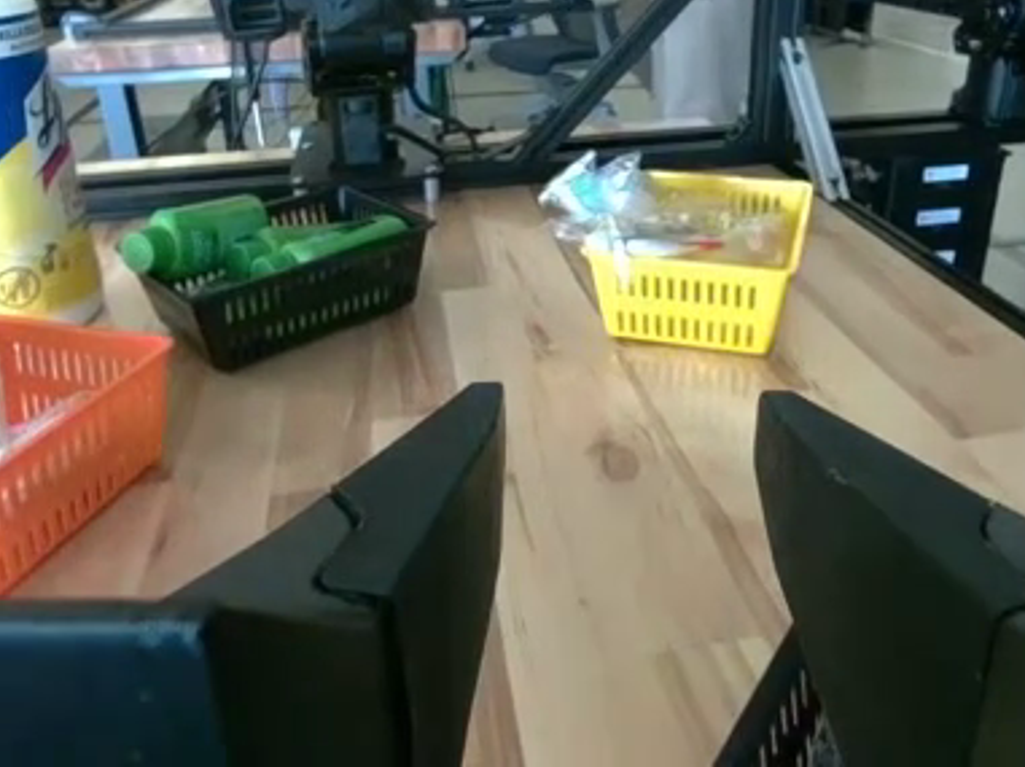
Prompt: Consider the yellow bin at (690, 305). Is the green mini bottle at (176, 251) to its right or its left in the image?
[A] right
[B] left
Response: B

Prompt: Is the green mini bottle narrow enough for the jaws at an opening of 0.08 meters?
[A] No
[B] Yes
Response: B

